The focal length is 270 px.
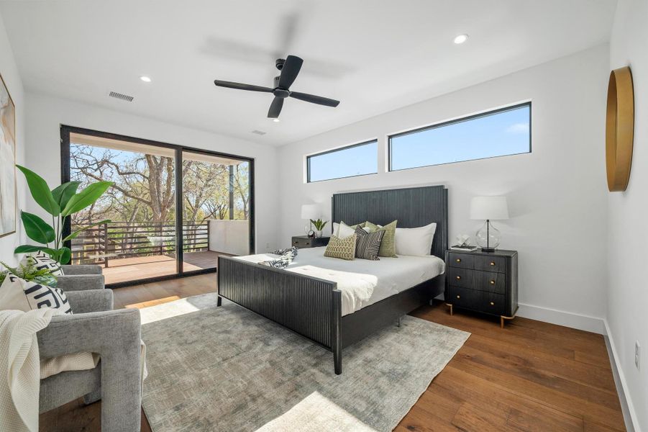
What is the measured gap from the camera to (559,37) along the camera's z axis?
253 centimetres

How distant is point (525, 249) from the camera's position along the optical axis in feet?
10.0

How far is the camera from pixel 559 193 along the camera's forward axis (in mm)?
2857

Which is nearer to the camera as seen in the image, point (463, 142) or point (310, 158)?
point (463, 142)

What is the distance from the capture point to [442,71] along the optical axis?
3.11 m

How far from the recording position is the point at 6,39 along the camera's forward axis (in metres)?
2.41

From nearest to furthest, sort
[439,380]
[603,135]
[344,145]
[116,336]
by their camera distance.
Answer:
[116,336]
[439,380]
[603,135]
[344,145]

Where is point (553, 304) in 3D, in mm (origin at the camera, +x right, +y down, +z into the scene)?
(2425, 939, 2902)

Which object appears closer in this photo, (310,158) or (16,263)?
(16,263)

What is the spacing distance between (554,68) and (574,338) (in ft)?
8.88

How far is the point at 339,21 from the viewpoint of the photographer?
230 centimetres

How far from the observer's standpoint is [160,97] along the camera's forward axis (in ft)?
12.3

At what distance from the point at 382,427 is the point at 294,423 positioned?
18.8 inches

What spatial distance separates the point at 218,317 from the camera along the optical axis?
3055mm

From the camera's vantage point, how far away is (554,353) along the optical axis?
227 centimetres

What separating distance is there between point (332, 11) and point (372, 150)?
268 cm

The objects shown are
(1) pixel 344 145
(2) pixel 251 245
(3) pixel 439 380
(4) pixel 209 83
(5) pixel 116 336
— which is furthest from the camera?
(2) pixel 251 245

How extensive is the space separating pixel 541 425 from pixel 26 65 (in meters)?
5.36

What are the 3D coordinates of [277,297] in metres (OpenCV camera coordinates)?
(-0.42, 0.74, 2.53)

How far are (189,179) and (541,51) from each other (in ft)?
17.5

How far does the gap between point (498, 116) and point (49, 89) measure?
5663 mm

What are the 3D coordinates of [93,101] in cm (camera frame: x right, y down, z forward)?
(-327, -162, 390)

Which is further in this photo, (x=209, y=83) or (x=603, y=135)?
(x=209, y=83)
